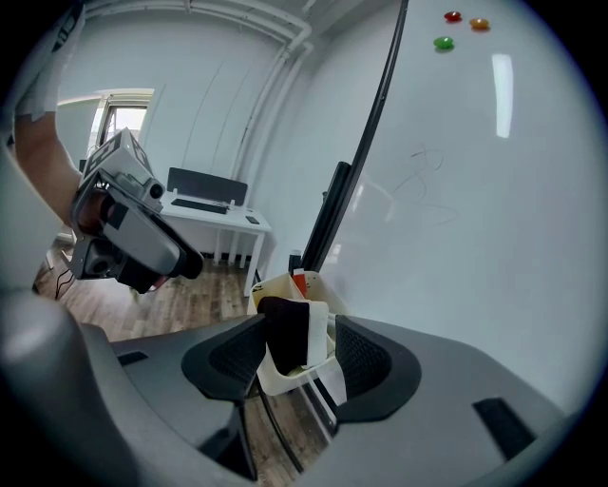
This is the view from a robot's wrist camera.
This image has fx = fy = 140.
> Please tell me the depth of point <261, 172> as seen from the camera. Answer in inches. A rough figure will do. Tell me briefly.
Approximately 57 inches.
> Please tell me the depth of point <226, 212> as seen from the camera. Answer in inches. A rough figure will do. Tell me briefly.
Approximately 42 inches.
> Please tell me the depth of point <259, 275> as seen from the camera. Answer in inches. A rough figure will do. Tell me briefly.
Approximately 61 inches.
> Please tell me the depth of point <408, 200> as seen from the camera. Answer in inches. A rough figure will do. Tell me briefly.
Approximately 5 inches.
